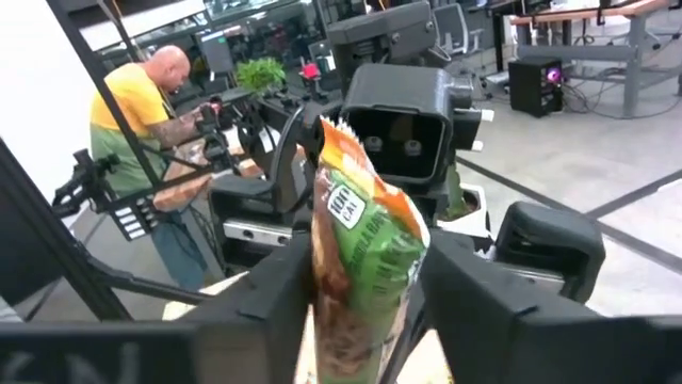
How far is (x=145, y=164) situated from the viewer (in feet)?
5.507

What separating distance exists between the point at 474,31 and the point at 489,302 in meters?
5.318

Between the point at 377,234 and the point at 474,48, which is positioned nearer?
the point at 377,234

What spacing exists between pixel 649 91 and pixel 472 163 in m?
1.792

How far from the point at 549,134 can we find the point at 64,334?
340.0cm

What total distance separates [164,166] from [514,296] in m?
1.988

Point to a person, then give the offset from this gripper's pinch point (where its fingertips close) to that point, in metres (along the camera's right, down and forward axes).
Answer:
(144, 139), offset (-0.979, -0.267, 1.613)

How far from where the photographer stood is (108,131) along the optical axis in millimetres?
1698

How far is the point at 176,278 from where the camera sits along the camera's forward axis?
6.135ft

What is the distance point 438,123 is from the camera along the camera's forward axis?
14.9 centimetres

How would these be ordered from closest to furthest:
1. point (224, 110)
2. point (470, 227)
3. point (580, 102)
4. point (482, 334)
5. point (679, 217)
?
point (482, 334) < point (470, 227) < point (224, 110) < point (679, 217) < point (580, 102)

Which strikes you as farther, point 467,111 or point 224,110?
point 224,110

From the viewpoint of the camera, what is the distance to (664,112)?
8.721 ft

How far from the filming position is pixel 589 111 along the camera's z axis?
3044 mm

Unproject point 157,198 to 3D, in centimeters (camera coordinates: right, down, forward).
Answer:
(-83.7, 4.5, 159.6)

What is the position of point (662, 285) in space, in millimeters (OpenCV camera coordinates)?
(1357, 404, 1446)

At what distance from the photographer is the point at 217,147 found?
1486 mm

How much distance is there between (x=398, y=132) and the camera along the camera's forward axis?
0.158m
